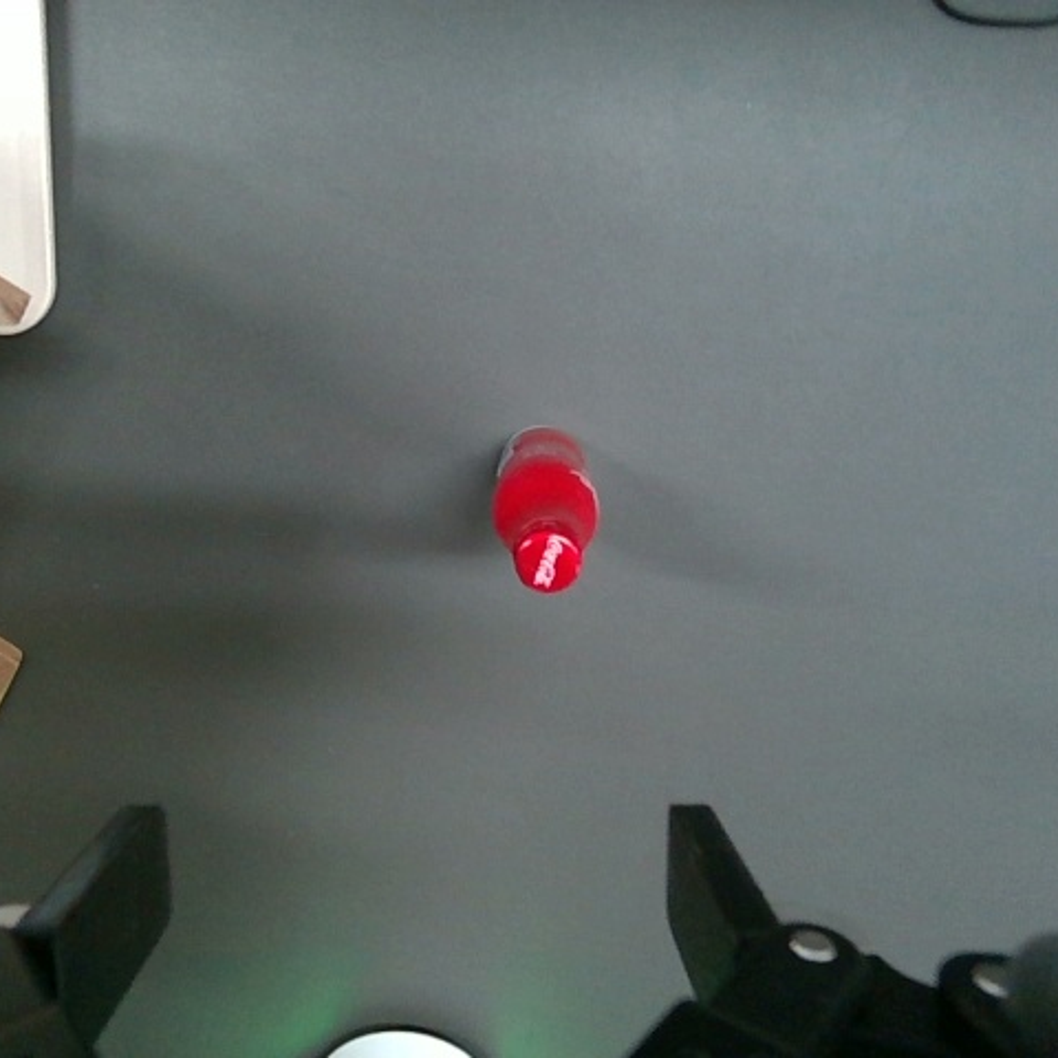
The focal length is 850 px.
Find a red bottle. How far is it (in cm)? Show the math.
Location: (543, 505)
Opposite edges: (492, 510), (598, 510)
Size in pixels = 598 - 492 = 106 px
Actual size: about 5.0 cm
Distance = focal length * actual size / size in pixels = 850 * 5.0 / 106 = 40.1 cm
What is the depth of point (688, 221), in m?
0.484
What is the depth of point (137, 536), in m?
0.557
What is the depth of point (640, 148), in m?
0.475
